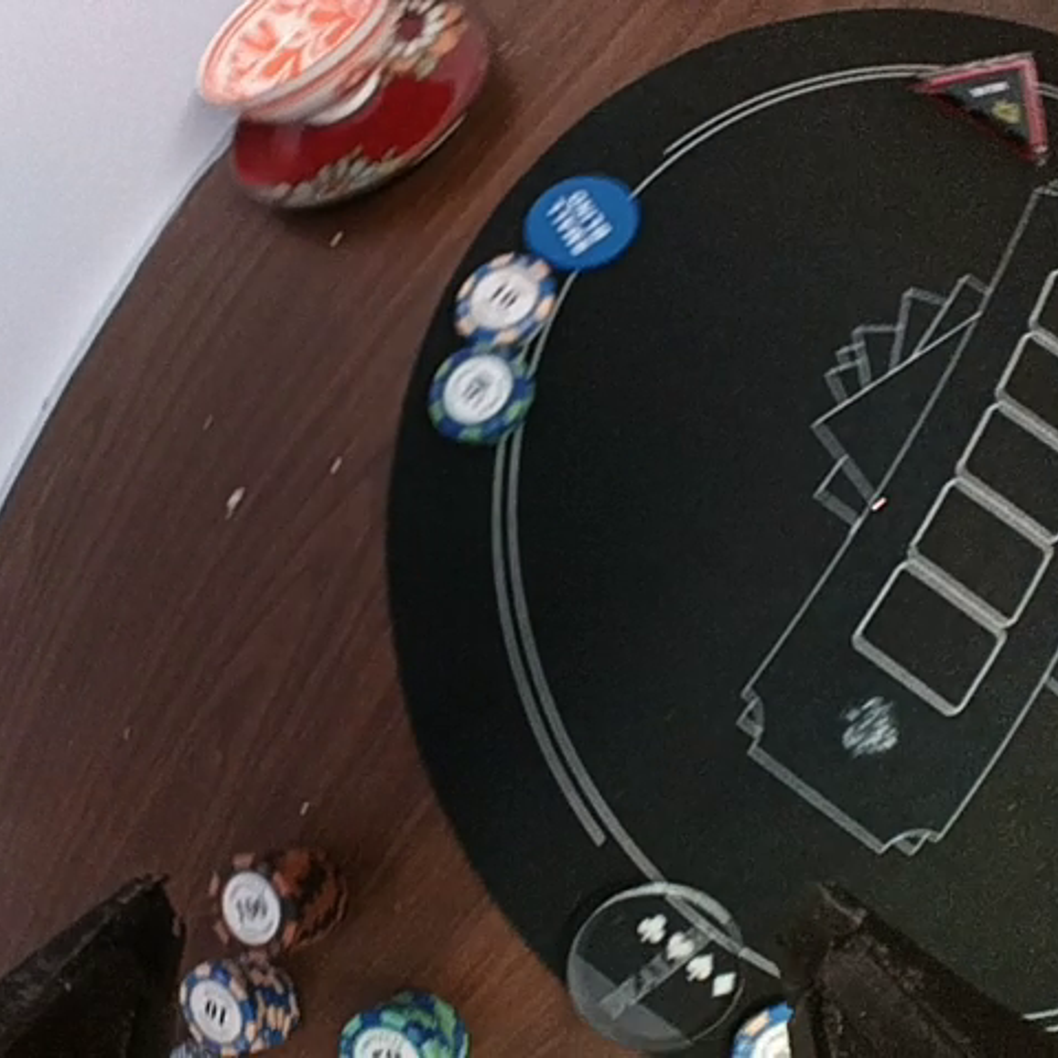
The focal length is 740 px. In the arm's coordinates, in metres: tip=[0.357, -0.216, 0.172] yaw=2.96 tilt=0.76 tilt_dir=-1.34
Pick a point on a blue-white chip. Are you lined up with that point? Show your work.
Blue-white chip: at (580, 225)
Where the gripper would land if lowered straight down: (647, 819)
Offset right in the picture ~ -0.011 m
Offset up in the picture ~ 0.233 m
Picture right, in the arm's axes = (cos(yaw), sin(yaw)) = (cos(2.96), sin(2.96)) = (-0.984, 0.181)
Picture up, in the arm's axes = (-sin(yaw), cos(yaw)) = (-0.181, -0.984)
Move = offset right * picture right + offset up * picture up = -0.011 * (-0.984, 0.181) + 0.233 * (-0.181, -0.984) = (-0.031, -0.231) m
Target = tip + move = (0.357, -0.216) + (-0.031, -0.231) = (0.326, -0.447) m
Length of the move = sqrt((-0.031)**2 + (-0.231)**2) = 0.233 m
Lined up (within 0.02 m)? 0.233 >= 0.02, so no
